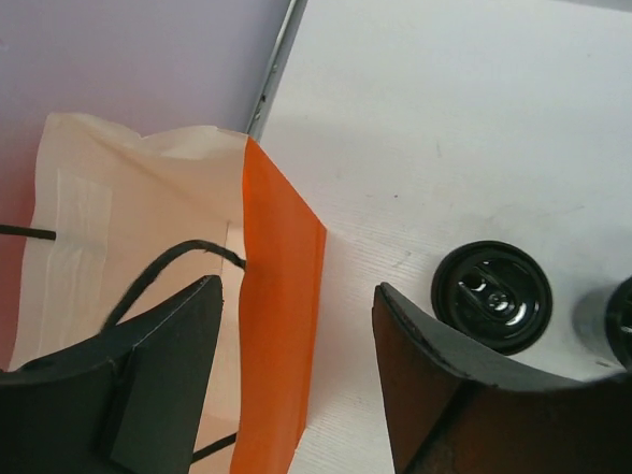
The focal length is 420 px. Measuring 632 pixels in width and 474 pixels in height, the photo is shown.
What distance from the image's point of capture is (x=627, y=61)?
43.3 cm

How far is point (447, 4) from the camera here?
0.474 m

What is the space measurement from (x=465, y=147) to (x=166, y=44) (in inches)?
12.02

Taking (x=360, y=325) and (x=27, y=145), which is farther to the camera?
(x=360, y=325)

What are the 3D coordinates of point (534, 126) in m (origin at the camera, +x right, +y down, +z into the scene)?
(0.226, -0.114, 0.437)

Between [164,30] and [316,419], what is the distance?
0.384 m

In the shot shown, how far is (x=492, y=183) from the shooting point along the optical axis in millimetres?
435

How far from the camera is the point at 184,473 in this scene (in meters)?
0.111

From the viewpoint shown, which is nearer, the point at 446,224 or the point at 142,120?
the point at 142,120

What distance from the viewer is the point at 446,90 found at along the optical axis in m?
0.458

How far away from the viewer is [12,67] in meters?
0.229

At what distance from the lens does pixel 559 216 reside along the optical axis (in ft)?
1.377

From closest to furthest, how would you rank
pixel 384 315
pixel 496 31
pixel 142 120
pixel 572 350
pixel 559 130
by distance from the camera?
pixel 384 315, pixel 142 120, pixel 572 350, pixel 559 130, pixel 496 31

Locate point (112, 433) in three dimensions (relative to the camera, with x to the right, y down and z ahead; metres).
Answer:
(-0.035, 0.034, 0.071)

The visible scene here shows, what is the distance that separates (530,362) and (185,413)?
385mm

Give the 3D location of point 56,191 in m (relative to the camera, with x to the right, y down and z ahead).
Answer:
(-0.163, -0.028, 0.261)

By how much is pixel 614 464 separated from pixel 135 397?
2.96 inches

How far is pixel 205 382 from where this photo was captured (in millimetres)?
132

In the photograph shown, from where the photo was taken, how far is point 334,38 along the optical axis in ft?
1.606

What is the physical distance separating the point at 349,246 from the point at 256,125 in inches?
7.19

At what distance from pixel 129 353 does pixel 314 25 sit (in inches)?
19.57

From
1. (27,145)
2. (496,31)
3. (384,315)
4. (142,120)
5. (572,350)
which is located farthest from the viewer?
(496,31)
